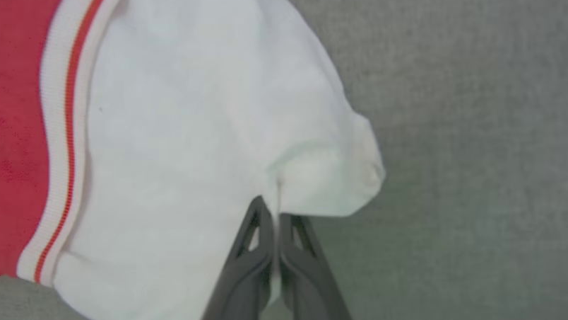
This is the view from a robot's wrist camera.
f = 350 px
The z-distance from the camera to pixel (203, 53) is 13 cm.
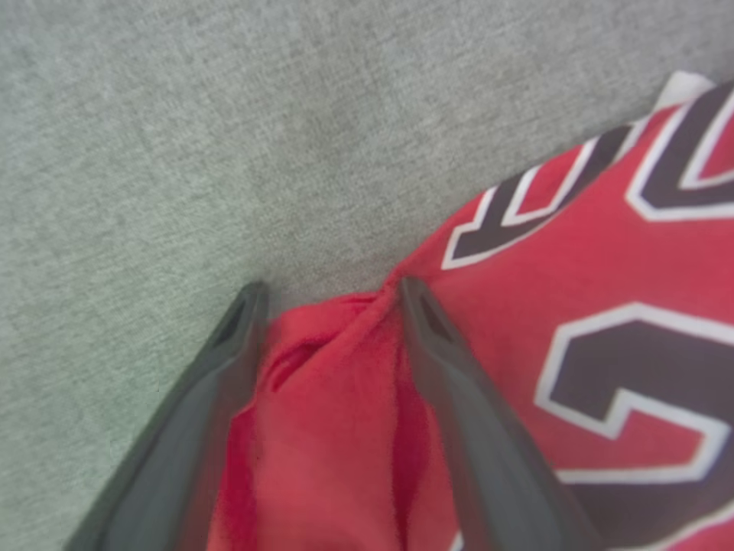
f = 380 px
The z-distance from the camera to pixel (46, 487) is 10 cm.
